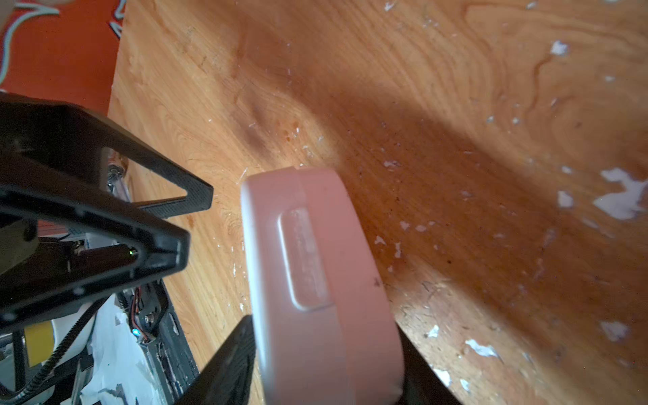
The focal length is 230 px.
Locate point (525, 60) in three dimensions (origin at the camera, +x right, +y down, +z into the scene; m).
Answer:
(0.087, -0.054, 0.095)

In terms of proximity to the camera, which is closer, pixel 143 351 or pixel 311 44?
pixel 311 44

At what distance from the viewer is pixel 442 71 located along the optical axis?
11.3 centimetres

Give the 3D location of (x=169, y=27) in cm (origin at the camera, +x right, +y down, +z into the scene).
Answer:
(-18.4, -19.9, 28.3)

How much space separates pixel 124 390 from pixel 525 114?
67.3 cm

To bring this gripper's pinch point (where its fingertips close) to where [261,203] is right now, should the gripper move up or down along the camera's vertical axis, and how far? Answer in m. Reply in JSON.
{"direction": "up", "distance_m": 0.049}

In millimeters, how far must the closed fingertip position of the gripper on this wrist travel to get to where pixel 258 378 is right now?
157

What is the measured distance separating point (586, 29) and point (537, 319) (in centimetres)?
10.8

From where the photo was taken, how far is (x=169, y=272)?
9.2 centimetres

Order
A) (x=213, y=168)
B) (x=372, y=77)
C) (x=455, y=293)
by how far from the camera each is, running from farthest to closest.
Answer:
(x=213, y=168)
(x=372, y=77)
(x=455, y=293)

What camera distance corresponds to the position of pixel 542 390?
0.314 feet

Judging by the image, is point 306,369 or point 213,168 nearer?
point 306,369

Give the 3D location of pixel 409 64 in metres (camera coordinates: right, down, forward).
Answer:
(0.049, -0.067, 0.122)

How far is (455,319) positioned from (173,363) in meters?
0.36

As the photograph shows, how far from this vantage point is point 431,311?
0.392ft

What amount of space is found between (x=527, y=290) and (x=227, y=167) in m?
0.23

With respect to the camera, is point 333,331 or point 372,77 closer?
point 333,331

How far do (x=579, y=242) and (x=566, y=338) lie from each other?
3.6 centimetres

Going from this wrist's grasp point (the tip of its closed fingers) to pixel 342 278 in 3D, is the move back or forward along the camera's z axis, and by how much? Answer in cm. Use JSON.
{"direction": "back", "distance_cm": 2.1}

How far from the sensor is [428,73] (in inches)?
4.59

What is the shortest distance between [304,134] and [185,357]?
0.31 metres

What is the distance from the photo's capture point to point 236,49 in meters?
0.21

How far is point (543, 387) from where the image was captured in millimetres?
95

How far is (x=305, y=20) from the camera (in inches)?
6.32

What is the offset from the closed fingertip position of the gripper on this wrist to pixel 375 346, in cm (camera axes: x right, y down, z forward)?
(1.6, -1.0, -2.9)

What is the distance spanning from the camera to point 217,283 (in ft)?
0.78

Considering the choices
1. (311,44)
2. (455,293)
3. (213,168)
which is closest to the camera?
(455,293)
